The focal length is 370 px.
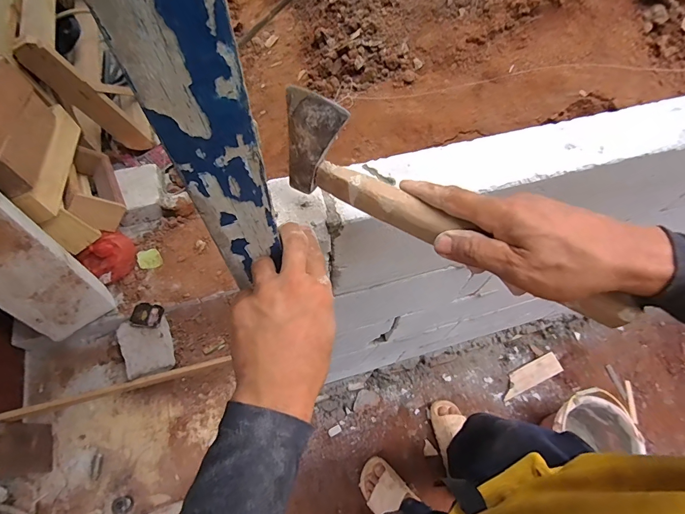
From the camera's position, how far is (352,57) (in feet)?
4.811

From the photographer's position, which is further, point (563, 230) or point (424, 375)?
point (424, 375)

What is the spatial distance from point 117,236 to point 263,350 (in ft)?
4.110

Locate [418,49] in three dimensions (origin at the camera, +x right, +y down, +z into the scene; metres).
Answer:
(0.280, -0.766, 1.380)

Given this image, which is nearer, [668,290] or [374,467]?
[668,290]

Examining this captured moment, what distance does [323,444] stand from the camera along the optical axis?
1.212m

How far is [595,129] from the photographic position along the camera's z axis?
457mm

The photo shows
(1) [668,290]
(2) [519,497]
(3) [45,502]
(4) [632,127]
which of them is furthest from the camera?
(3) [45,502]

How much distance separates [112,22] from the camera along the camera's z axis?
14.5 cm

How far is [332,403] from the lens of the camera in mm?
1311

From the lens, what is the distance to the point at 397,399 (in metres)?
1.347

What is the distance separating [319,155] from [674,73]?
138.8 cm

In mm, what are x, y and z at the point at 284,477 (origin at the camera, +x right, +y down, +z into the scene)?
(-40, 150, 255)

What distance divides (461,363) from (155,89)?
1.420 meters

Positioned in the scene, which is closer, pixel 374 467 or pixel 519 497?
pixel 519 497

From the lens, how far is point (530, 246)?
0.264 m

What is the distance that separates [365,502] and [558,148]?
3.747 ft

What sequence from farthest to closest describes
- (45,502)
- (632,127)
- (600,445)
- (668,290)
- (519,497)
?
(600,445)
(45,502)
(632,127)
(519,497)
(668,290)

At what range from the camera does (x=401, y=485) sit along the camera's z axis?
1155 mm

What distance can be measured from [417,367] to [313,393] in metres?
1.153

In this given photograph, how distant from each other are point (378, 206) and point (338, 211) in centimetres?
7.5

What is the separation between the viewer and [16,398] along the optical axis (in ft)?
4.068

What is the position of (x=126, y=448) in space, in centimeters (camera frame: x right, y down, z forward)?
(-67.9, 60.2, 117.7)
